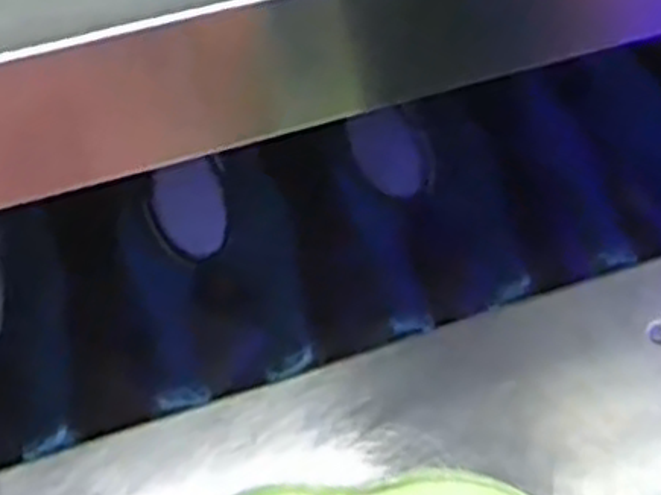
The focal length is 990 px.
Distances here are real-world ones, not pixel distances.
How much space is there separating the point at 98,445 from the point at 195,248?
0.197 m

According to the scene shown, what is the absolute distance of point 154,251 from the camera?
90.4cm

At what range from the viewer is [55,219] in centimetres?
89.1

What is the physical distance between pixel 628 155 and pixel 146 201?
43.8cm

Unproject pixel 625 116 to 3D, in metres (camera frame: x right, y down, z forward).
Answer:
(0.276, -0.122, 0.892)

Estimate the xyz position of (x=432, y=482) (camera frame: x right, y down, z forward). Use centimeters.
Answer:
(7.4, 16.1, 70.7)

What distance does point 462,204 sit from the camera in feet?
2.951

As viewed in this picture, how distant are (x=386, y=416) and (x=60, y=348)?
29.1 cm

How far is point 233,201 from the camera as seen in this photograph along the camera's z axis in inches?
35.59

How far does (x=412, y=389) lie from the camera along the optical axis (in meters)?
0.776

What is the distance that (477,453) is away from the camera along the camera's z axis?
74.7cm

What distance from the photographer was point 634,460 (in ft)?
2.417

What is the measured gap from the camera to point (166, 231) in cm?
90.5

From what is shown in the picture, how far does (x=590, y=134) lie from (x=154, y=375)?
1.449ft

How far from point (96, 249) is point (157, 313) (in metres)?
0.076

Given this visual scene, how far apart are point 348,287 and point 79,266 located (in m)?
0.231

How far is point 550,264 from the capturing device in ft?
2.864

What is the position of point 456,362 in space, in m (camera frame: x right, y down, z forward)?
(0.101, 0.088, 0.785)
